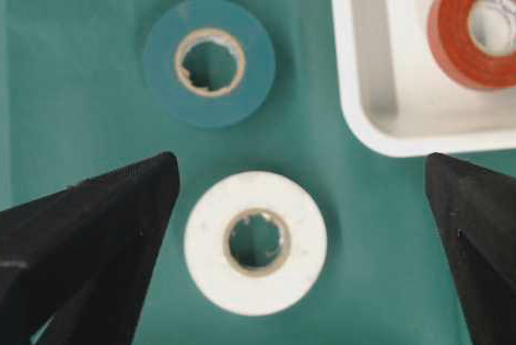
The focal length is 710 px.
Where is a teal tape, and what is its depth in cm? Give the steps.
Pixel: (207, 16)
Endpoints: (174, 8), (246, 116)
Apparent size = sqrt((246 - 174)^2 + (116 - 8)^2) = 130 px
Physical size: about 6.9 cm
Distance from the camera = focal length * physical size / apparent size = 710 * 6.9 / 130 = 37.7 cm
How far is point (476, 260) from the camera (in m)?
0.13
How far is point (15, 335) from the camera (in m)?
0.09
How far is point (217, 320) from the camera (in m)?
0.38
